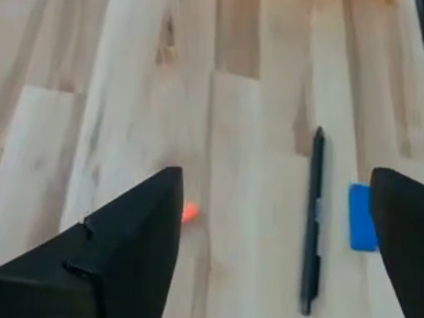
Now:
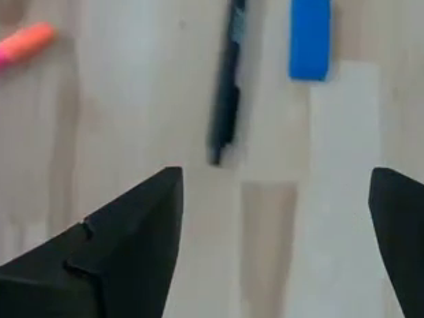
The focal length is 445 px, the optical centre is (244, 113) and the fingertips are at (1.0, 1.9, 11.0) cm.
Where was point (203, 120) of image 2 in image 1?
[294, 280]
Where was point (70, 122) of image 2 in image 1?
[204, 279]
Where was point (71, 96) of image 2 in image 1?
[205, 259]
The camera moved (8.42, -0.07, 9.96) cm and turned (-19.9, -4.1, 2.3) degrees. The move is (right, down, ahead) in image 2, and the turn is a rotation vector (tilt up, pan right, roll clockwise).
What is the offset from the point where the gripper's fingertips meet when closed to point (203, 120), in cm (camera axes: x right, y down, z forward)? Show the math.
Same point in image 1: (294, 280)
Lens distortion: small
Without the rotation = (294, 280) rotated by (19.9, 4.1, -2.3) degrees = (326, 116)
Disparity in x = 326 - 203 = 123 px
Pixels from centre = 326 - 244 = 82 px
Depth = (focal length × move right - pixels from centre × move ahead) / disparity = (445 × 8.42 - 82 × 9.96) / 123 = (3746.9 - 816.72) / 123 = 2930.18 / 123 = 23.8 cm
Right of the camera = (x - centre x) × depth / focal length = (203 - 244) × 23.8 / 445 = -2.2 cm
Down from the camera = (y - centre y) × depth / focal length = (120 - 113) × 23.8 / 445 = 0.4 cm
From the fingertips = (right, down, depth) - fingertips = (-2.2, 0.4, 23.8) - (1.0, 1.9, 11.0) = (-3.2, -1.5, 12.8) cm
Between the fingers? no
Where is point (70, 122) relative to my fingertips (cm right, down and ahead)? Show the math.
Same point in image 1: (204, 279)
Lens distortion: small
Without the rotation = (204, 279) rotated by (19.9, 4.1, -2.3) degrees = (241, 118)
Disparity in x = 241 - 70 = 171 px
Pixels from centre = 241 - 244 = -3 px
Depth = (focal length × move right - pixels from centre × move ahead) / disparity = (445 × 8.42 - (-3) × 9.96) / 171 = (3746.9 - (-29.88)) / 171 = 3776.78 / 171 = 22.1 cm
Right of the camera = (x - centre x) × depth / focal length = (70 - 244) × 22.1 / 445 = -8.6 cm
Down from the camera = (y - centre y) × depth / focal length = (122 - 113) × 22.1 / 445 = 0.4 cm
From the fingertips = (right, down, depth) - fingertips = (-8.6, 0.4, 22.1) - (1.0, 1.9, 11.0) = (-9.6, -1.5, 11.1) cm
Between the fingers? no
